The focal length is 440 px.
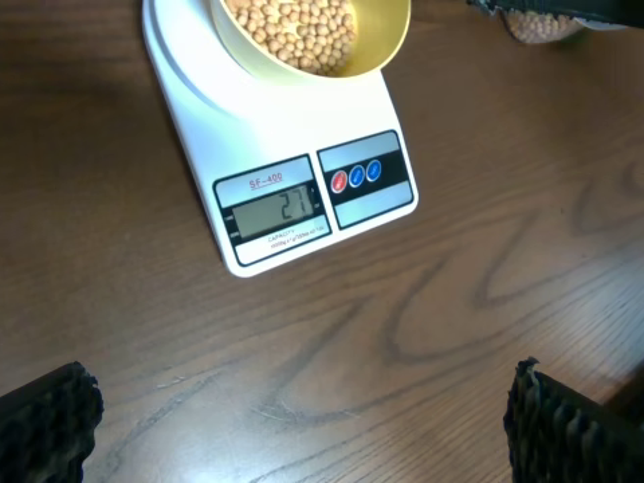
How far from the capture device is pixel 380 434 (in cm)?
30.9

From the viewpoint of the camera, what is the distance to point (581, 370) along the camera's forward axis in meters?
0.400

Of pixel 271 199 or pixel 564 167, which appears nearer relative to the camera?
pixel 271 199

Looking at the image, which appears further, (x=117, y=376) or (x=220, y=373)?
(x=220, y=373)

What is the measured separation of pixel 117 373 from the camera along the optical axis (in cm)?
24.5

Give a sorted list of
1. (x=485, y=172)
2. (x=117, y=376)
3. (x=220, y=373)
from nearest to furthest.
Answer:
(x=117, y=376) → (x=220, y=373) → (x=485, y=172)

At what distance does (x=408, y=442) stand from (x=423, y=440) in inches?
0.51

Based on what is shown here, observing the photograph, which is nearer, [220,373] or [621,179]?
[220,373]

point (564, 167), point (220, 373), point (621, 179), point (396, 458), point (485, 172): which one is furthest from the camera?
point (621, 179)

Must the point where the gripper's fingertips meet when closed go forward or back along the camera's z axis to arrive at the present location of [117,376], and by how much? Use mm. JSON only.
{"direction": "forward", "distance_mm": 149}

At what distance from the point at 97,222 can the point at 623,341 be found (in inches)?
18.61

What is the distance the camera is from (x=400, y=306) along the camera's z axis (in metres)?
0.328

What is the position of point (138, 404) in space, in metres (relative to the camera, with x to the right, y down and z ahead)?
(-0.106, 0.094, 0.247)

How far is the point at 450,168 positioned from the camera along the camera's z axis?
1.189ft

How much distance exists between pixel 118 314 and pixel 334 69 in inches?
7.80

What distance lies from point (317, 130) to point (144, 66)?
0.117 m

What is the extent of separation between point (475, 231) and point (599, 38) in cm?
28.4

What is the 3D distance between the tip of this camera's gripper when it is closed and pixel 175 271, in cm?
19.0

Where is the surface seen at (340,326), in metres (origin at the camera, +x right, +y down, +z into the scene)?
(0.012, 0.060, 0.306)

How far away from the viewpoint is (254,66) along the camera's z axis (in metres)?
0.230

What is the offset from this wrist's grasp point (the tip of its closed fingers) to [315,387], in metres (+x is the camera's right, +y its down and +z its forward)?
(0.000, 0.064, 0.199)

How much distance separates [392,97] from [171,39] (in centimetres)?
17.5

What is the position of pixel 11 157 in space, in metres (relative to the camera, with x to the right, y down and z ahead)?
(-0.172, -0.047, 0.234)

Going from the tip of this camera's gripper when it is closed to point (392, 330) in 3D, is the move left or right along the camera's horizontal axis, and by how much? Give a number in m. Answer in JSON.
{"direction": "right", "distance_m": 0.056}

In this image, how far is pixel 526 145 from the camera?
40.3 cm

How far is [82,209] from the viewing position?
246 mm

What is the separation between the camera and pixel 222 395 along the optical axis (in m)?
0.267
